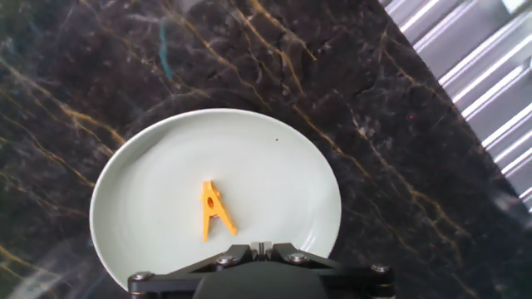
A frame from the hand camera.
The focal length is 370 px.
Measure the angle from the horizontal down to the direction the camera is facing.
Approx. 65 deg
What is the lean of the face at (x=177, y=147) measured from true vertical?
Approx. 79 deg
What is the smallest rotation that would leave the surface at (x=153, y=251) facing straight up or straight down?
Approx. 17 deg
